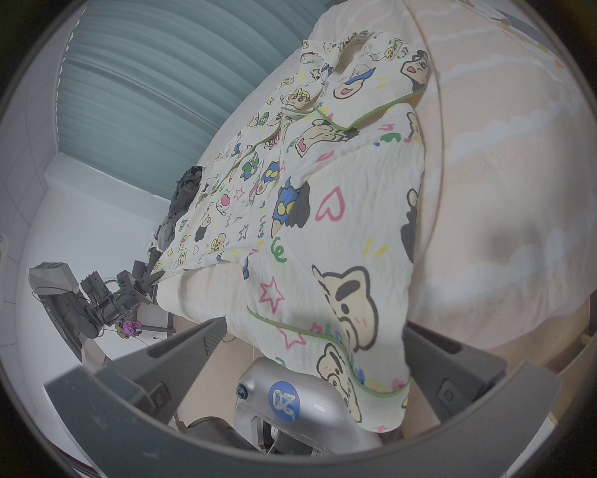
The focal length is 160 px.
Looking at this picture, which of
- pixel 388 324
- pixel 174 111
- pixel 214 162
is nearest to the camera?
pixel 388 324

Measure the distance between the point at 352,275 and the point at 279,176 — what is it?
145 millimetres

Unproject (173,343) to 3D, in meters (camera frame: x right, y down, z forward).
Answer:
(-0.052, 0.043, 0.049)

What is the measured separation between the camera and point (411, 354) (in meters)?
0.056

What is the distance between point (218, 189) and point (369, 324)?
1.316 feet

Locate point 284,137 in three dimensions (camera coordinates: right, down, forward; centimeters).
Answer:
(-1.6, -12.2, 17.3)

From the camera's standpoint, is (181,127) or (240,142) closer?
(240,142)

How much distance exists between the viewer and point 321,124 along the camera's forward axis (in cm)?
12.3

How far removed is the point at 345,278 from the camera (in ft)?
0.270

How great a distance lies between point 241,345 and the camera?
2.629 feet

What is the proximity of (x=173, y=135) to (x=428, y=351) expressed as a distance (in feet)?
7.463

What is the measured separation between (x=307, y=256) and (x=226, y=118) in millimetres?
1892

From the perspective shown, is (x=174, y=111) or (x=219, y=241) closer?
(x=219, y=241)

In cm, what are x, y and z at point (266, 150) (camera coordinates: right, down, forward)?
(-5.2, -14.6, 24.3)

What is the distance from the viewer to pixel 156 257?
188.1 centimetres

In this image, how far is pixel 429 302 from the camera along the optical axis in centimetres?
6.6

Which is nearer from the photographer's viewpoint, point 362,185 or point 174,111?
point 362,185

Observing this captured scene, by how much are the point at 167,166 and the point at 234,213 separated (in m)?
2.346

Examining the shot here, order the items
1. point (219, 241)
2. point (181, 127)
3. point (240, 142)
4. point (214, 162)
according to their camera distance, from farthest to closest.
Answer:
point (181, 127)
point (214, 162)
point (240, 142)
point (219, 241)

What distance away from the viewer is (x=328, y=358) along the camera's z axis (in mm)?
95

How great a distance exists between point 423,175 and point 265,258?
134mm

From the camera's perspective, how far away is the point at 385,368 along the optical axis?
0.062 m

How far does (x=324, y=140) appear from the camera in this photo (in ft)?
0.383
